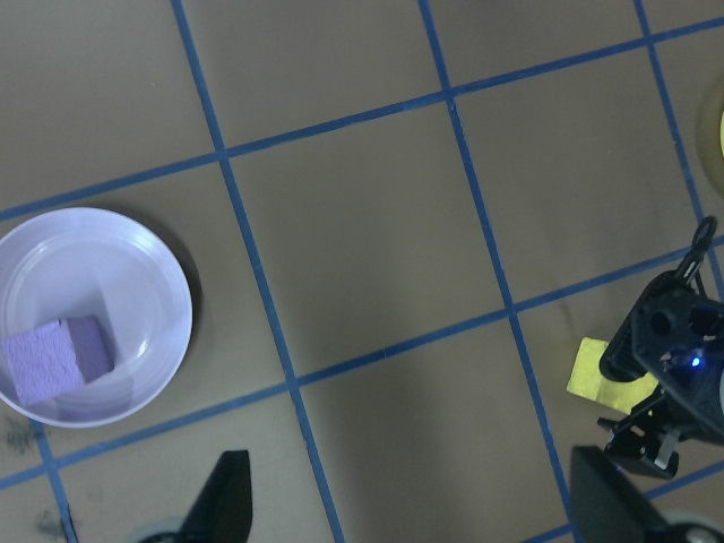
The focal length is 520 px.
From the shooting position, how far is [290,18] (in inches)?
21.26

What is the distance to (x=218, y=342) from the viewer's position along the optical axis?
1.711 feet

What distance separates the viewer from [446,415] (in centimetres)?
54.7

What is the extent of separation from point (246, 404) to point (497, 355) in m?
0.27

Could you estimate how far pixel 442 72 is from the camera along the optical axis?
0.56m

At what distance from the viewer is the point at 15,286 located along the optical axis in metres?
0.49

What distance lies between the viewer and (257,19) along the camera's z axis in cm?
53.6

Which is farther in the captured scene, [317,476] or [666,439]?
[317,476]

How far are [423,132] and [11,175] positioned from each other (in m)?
0.41

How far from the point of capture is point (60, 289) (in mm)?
501

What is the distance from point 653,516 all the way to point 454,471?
466 millimetres

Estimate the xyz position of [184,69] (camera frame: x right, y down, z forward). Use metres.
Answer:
(-0.184, -0.200, 0.525)

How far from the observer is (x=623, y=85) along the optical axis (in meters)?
0.58

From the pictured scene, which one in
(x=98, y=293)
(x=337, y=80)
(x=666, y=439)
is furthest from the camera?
(x=337, y=80)

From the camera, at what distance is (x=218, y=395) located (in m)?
0.52

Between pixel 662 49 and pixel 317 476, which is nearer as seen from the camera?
pixel 317 476

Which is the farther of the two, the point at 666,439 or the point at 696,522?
the point at 696,522

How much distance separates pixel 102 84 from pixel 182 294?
0.22 m

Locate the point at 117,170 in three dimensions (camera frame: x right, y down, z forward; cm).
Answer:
(-24.7, -9.7, 51.4)

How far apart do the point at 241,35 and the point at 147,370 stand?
1.142 feet

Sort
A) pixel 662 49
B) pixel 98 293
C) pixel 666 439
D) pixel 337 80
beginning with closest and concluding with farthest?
1. pixel 666 439
2. pixel 98 293
3. pixel 337 80
4. pixel 662 49

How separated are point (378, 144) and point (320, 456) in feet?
1.07

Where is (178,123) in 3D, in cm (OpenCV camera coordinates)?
(-19.0, -14.4, 52.3)
